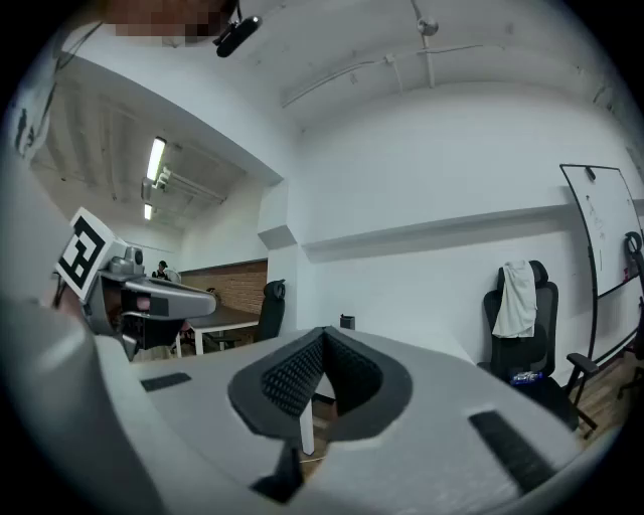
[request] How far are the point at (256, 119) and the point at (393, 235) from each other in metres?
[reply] ~1.718 m
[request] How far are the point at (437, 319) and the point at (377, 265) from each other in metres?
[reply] ~0.587 m
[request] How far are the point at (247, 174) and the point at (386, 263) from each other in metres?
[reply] ~2.805 m
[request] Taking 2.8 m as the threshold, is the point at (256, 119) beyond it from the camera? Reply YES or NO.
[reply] NO
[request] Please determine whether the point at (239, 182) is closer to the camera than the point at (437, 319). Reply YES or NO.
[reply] NO
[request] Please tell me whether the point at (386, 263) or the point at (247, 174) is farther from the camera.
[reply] the point at (247, 174)
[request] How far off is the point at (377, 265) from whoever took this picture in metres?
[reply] ~1.148 m
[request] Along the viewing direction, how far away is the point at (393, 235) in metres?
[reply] ~1.125 m
